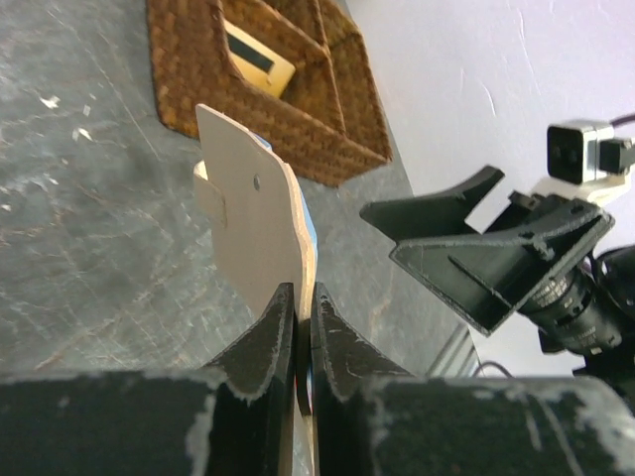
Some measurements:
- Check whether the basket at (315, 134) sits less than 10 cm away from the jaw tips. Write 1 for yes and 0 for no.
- 0
